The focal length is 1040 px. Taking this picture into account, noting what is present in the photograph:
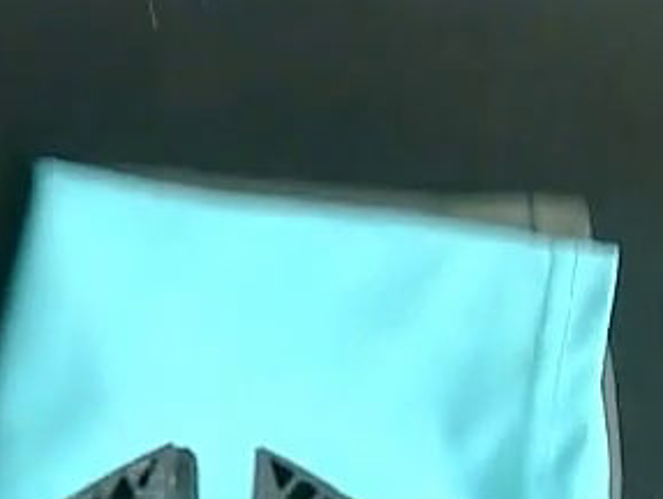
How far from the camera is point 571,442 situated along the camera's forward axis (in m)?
0.332

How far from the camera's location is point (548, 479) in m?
0.325

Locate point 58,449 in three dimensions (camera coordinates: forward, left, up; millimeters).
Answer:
(289, 78, -57)

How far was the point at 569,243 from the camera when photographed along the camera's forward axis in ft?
1.233

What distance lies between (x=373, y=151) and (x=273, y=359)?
0.094 m

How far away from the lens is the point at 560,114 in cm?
40.6

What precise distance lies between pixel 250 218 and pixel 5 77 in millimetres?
95

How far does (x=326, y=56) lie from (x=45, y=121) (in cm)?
10.5

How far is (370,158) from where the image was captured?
0.373m

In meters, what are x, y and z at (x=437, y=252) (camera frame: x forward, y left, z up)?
(0.346, -0.035, -0.001)

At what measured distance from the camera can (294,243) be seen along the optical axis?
33.2 cm

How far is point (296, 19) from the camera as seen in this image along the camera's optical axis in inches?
15.21

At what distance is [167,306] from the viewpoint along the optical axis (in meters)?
0.314

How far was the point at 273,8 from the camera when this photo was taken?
0.385m

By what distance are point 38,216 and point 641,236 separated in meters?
0.218

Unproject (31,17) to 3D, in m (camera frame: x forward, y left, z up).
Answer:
(0.354, 0.102, 0.078)

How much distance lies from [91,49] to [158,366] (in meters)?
0.118

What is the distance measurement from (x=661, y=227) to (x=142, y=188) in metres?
0.197
